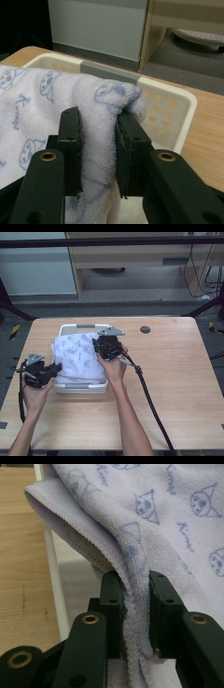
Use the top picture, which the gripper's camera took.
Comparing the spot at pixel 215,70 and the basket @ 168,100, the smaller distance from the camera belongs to the basket @ 168,100.
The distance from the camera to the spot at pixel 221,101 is 35 cm.
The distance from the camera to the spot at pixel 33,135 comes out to 12 cm.
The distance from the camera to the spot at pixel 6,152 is 12 cm.
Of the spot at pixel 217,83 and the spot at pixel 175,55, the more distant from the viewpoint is the spot at pixel 175,55.
